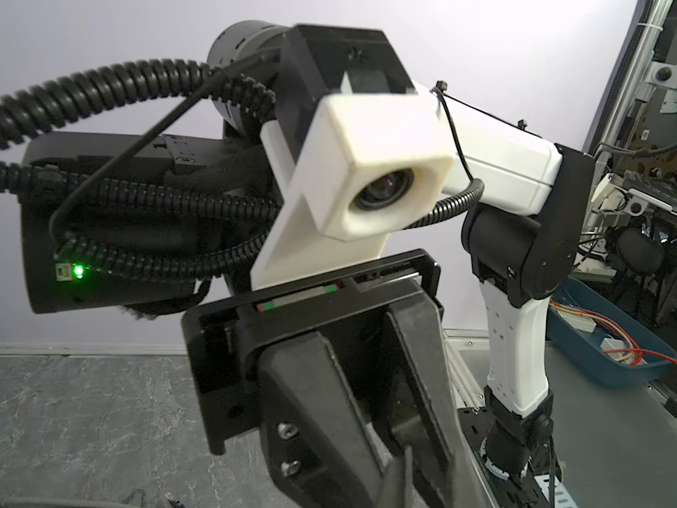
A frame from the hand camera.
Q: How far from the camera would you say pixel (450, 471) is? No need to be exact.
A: 3 in
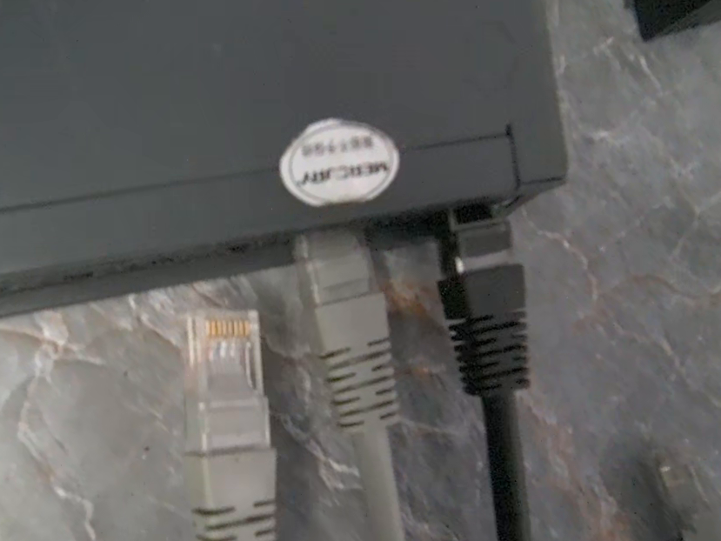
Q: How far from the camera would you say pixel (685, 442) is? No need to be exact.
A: 6 in
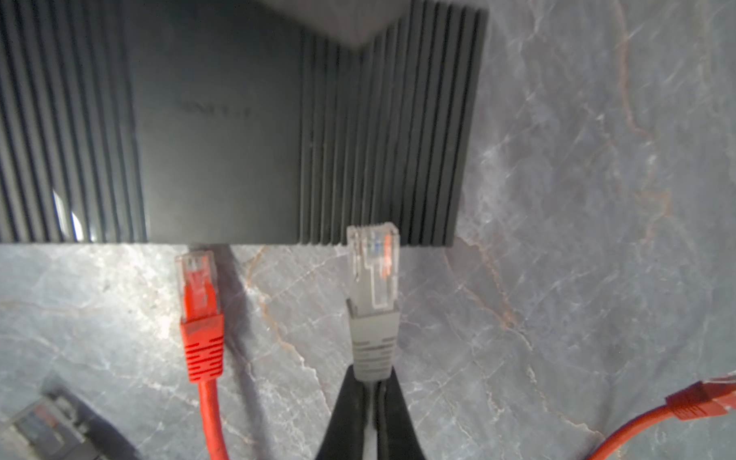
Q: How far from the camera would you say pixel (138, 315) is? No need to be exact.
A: 4 in
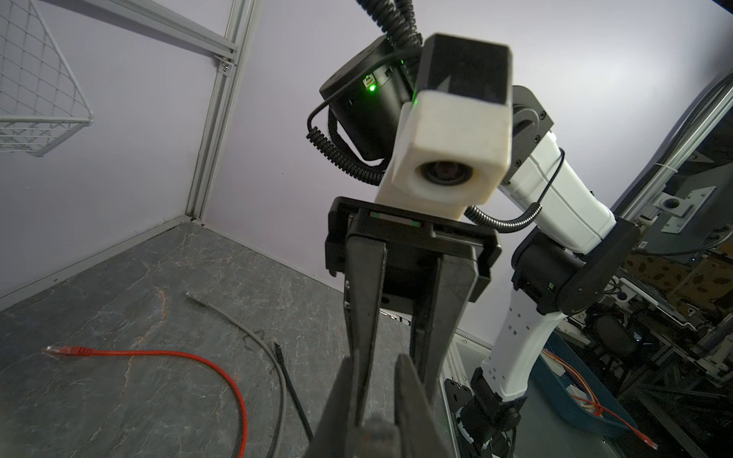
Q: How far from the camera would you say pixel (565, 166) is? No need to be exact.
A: 11 in
